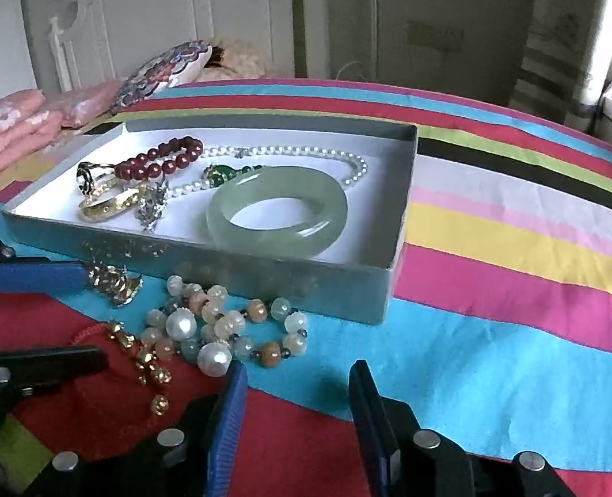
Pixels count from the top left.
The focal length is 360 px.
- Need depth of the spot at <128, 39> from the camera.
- 1257 mm.
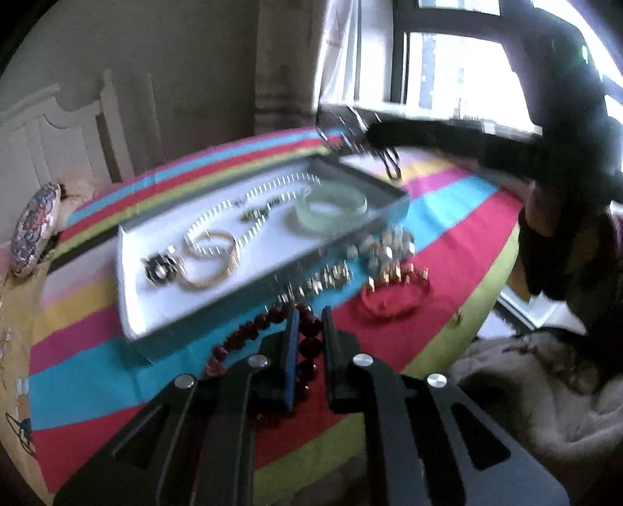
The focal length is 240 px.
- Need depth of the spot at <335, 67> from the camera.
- 646 mm.
